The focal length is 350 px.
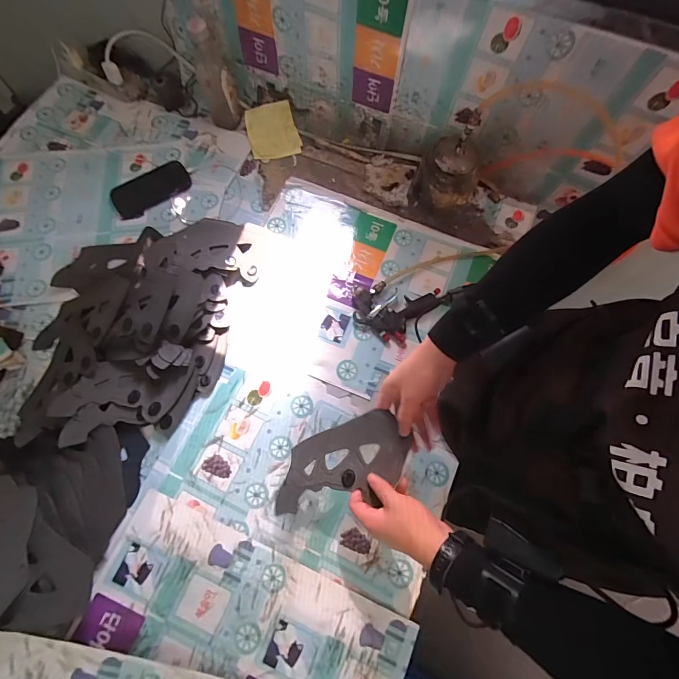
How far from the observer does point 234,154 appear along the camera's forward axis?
0.84 m

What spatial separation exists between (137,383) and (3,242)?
48.1cm

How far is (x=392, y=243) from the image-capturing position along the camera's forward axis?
2.493 ft

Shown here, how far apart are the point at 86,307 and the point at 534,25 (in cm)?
91.4

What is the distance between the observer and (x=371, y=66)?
0.70 metres

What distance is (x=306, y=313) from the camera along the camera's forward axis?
709 mm

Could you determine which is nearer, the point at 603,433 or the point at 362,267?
the point at 603,433

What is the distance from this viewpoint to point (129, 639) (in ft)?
1.75

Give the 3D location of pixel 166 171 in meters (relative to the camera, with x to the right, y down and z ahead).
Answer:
(-0.397, -0.386, 0.816)

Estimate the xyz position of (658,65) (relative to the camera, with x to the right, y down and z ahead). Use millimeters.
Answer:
(478, -410, 531)

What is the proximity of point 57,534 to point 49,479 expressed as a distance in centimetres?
8.3

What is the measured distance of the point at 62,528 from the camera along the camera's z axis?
545 mm

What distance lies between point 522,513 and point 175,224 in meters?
0.82

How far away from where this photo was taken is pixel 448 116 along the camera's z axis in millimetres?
732

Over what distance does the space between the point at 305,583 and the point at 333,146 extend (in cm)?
88.9

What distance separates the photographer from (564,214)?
0.41 metres

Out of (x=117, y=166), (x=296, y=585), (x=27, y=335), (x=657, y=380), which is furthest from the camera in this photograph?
(x=117, y=166)

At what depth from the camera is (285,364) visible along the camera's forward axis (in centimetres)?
67.0

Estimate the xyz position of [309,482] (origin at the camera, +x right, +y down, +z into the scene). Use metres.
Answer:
(-0.044, 0.213, 0.527)

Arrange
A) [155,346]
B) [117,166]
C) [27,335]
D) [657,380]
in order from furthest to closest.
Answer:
[117,166] > [27,335] > [155,346] > [657,380]

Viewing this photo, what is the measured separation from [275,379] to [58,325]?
447 millimetres

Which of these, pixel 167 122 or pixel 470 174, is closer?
pixel 470 174

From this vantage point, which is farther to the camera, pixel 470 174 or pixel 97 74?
pixel 97 74
